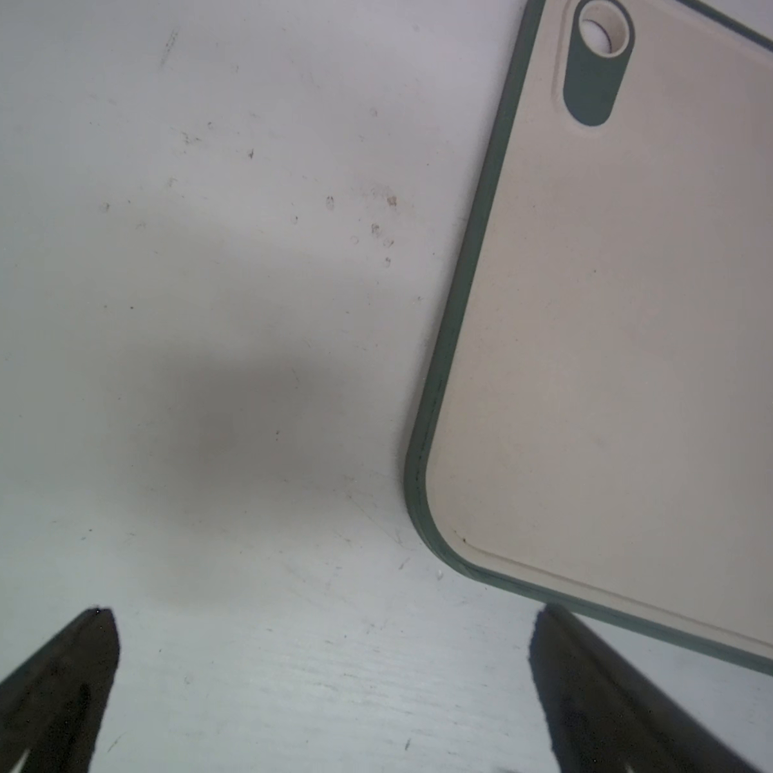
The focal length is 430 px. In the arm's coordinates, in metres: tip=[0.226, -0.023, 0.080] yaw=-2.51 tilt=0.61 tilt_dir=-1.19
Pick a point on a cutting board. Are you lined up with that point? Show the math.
Cutting board: at (678, 460)
Going straight down, the gripper lands at: (296, 546)
Gap right in the image ≈ 0.169 m
Gap up in the image ≈ 0.029 m
Image right, in the arm's axes = (cos(yaw), sin(yaw)) = (cos(-2.51), sin(-2.51)) = (-0.807, -0.590)
Image up, in the arm's axes = (-sin(yaw), cos(yaw)) = (0.590, -0.807)
Move = gap right * image right + gap up * image up = 0.169 * (-0.807, -0.590) + 0.029 * (0.590, -0.807) = (-0.119, -0.123) m
Target = tip + move = (0.226, -0.023) + (-0.119, -0.123) = (0.107, -0.146) m
Distance to move = sqrt((-0.119)^2 + (-0.123)^2) = 0.171 m
Lined up (within 0.02 m)? 0.171 >= 0.02, so no
